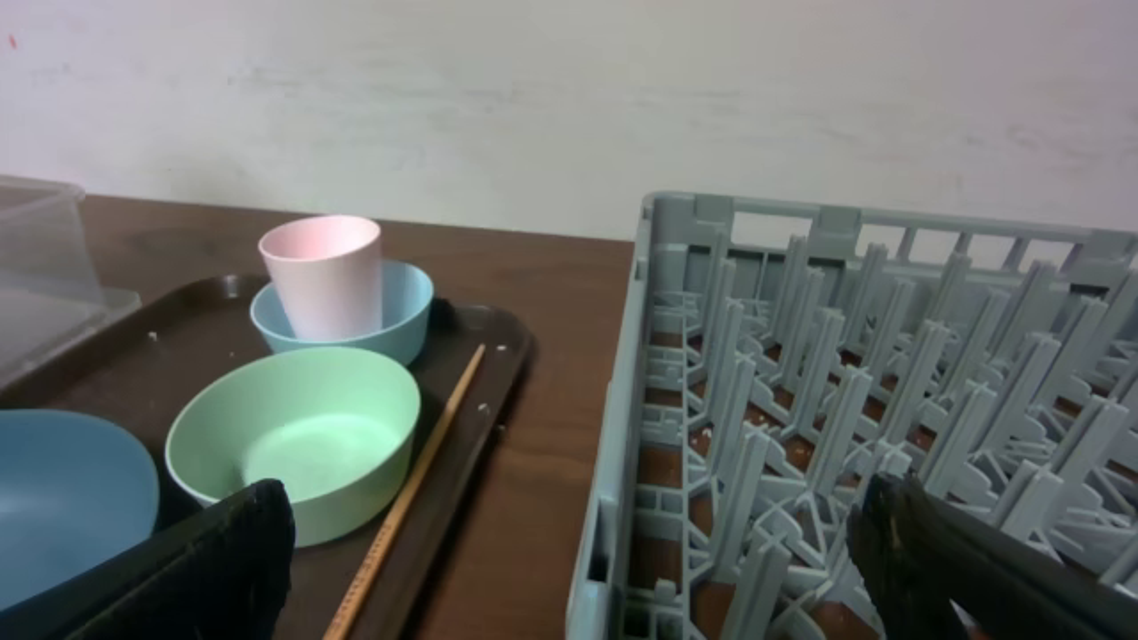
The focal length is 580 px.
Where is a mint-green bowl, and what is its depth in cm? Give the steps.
Pixel: (303, 420)
Opposite edges: (202, 391), (403, 477)
Apparent size = √((403 − 202)² + (477 − 391)²) = 219 px
Actual size ≈ 11.7 cm
Distance from the camera = focal length × actual size / apparent size = 580 × 11.7 / 219 = 31.0 cm
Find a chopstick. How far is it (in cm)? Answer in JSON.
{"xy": [381, 544], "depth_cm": 27.3}
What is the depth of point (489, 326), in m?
0.447
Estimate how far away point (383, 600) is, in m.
0.253
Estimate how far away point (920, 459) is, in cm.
32.9
